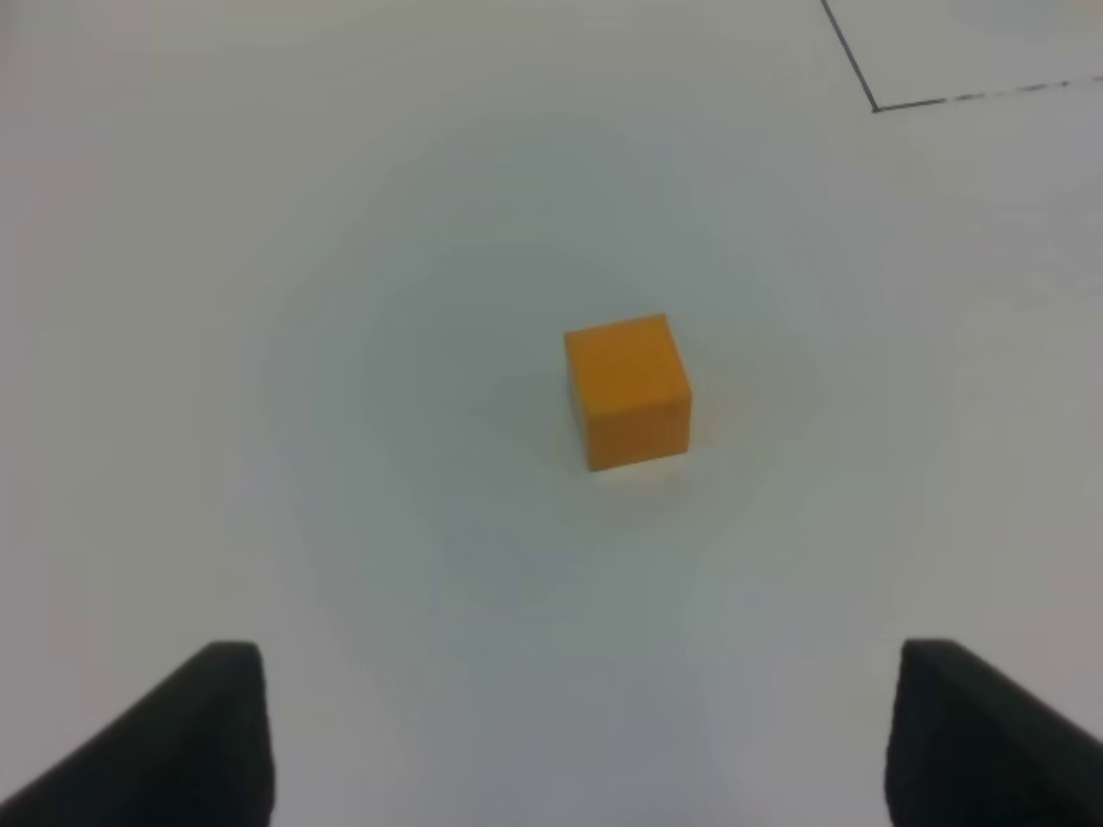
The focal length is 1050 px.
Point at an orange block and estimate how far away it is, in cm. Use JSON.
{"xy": [633, 397], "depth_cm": 37.1}
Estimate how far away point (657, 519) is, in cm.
38.5
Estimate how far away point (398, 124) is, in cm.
51.9
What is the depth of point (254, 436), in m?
0.417
